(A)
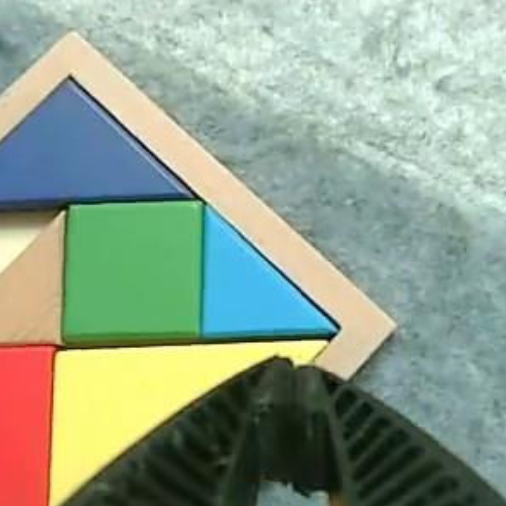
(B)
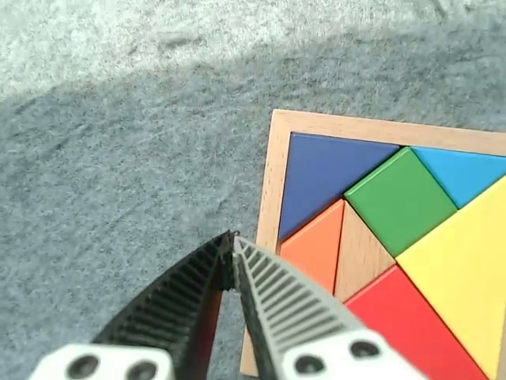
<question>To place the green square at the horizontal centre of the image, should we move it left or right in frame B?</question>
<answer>left</answer>
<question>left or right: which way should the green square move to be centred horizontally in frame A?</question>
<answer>right</answer>
